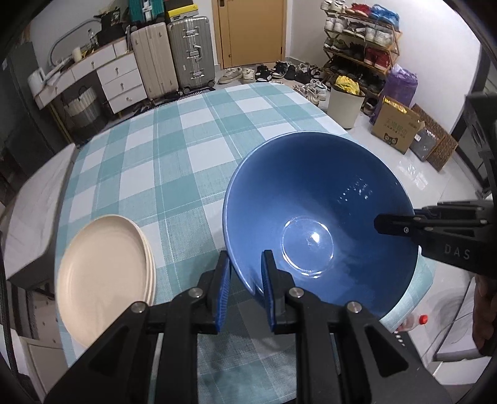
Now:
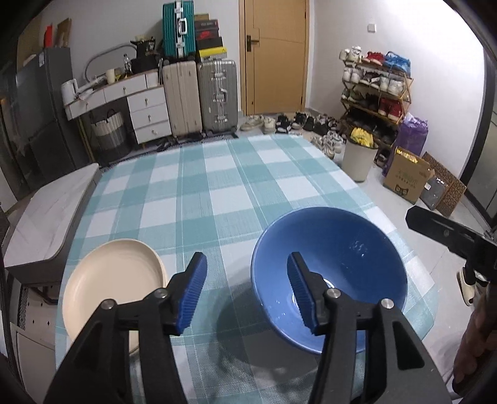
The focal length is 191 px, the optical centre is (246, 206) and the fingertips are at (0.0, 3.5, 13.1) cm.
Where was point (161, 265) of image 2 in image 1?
[143, 237]
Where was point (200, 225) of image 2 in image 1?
[180, 186]
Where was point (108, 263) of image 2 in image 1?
[93, 245]
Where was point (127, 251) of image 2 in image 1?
[109, 229]
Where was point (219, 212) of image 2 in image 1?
[199, 169]
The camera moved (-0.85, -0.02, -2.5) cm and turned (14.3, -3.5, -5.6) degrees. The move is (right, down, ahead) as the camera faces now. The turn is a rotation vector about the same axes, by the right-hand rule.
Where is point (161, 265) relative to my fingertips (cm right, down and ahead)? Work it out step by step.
In image 1: (143, 237)
Lens distortion: too large to triangulate
Depth by eye ≈ 23.1 cm
Right of the camera ≈ -11.5 cm
Down from the camera ≈ 7.9 cm
From the fingertips = (right, down, depth) - fingertips = (-11.5, 7.9, 23.1) - (0.0, 3.5, 13.1) = (-11.5, 4.4, 10.0) cm
Would the fingertips close on that exact spot? no
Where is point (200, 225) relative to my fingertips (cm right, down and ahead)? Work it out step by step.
In image 1: (180, 186)
Lens distortion: small
Without the rotation = (180, 186) rotated by (-14.3, 3.5, 5.6) degrees = (193, 228)
Shift in x = 193 - 200 = -7 px, too small to triangulate
Depth by eye ≈ 33.6 cm
Right of the camera ≈ -8.3 cm
Down from the camera ≈ 3.3 cm
From the fingertips = (right, down, depth) - fingertips = (-8.3, 3.3, 33.6) - (0.0, 3.5, 13.1) = (-8.3, -0.2, 20.5) cm
Would the fingertips close on that exact spot? no
